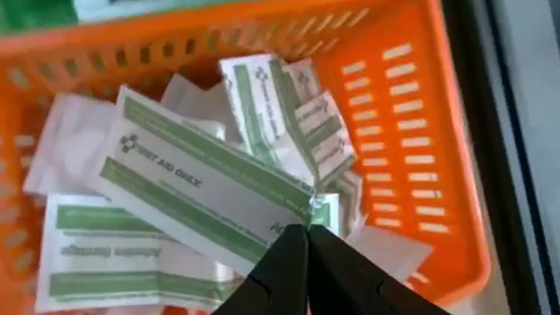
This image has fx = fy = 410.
What's the camera's distance to the spot at pixel x=490, y=184?
(A) 10.7 cm
(B) 21.5 cm
-> B
How far are the spot at pixel x=105, y=174 and the spot at pixel x=429, y=106 from each other?
(A) 47.0 cm
(B) 11.3 cm
(C) 5.5 cm
(D) 23.0 cm
-> B
The spot at pixel x=429, y=106 is further than the spot at pixel x=105, y=174 by how much?
(A) 4.0 cm
(B) 2.4 cm
-> B
Give me the direct distance from the spot at pixel x=187, y=199 to the spot at pixel x=217, y=282.
(A) 6.4 cm
(B) 3.1 cm
-> B
Is the spot at pixel x=352, y=174 nearer than 40 cm to the camera or not?
(A) No
(B) Yes
-> B
what is distance of the spot at pixel x=187, y=199 to the camera
(A) 12.2 cm
(B) 23.1 cm
-> A
